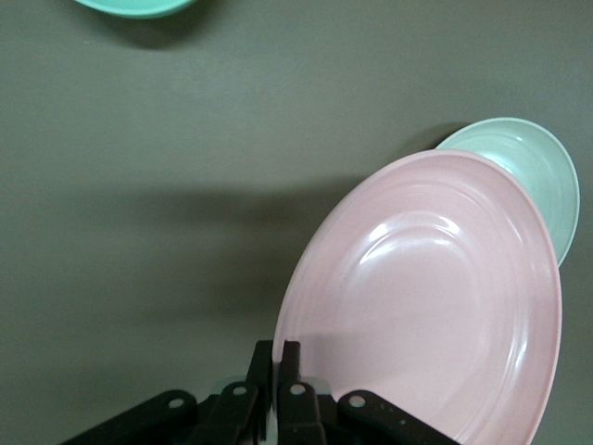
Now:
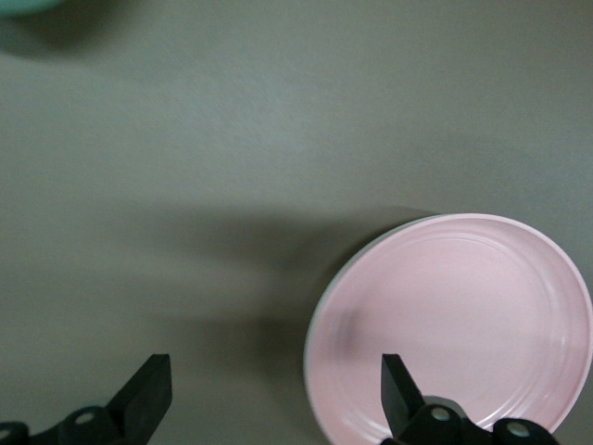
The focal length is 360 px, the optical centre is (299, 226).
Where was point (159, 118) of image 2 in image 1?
[262, 83]
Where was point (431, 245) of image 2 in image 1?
[468, 151]
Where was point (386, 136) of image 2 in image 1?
[427, 74]
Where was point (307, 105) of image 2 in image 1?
[368, 58]
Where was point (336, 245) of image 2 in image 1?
hidden
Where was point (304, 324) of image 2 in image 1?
hidden
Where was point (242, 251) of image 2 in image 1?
[334, 178]
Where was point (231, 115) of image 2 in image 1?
[314, 73]
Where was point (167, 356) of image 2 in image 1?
on the gripper
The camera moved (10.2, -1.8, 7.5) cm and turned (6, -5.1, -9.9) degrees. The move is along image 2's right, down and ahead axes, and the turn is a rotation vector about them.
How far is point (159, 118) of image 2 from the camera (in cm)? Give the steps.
Match in image 1: (262, 83)
Lens distortion: small
With the camera's turn undone = (262, 83) rotated by (-6, 5.1, 9.9) degrees = (316, 124)
Parallax in x = 316 - 159 = 157 px
Pixels from centre = 316 - 299 = 17 px
Depth = (focal length * move right - pixels from centre * move ahead) / parallax = (360 * 10.2 - 17 * 7.5) / 157 = (3672 - 127.5) / 157 = 3544.5 / 157 = 22.6 cm
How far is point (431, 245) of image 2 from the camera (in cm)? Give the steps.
Match in image 1: (468, 151)
Lens distortion: small
With the camera's turn undone = (468, 151) rotated by (-6, 5.1, 9.9) degrees = (514, 221)
Parallax in x = 514 - 431 = 83 px
Pixels from centre = 514 - 299 = 215 px
Depth = (focal length * move right - pixels from centre * move ahead) / parallax = (360 * 10.2 - 215 * 7.5) / 83 = (3672 - 1612.5) / 83 = 2059.5 / 83 = 24.8 cm
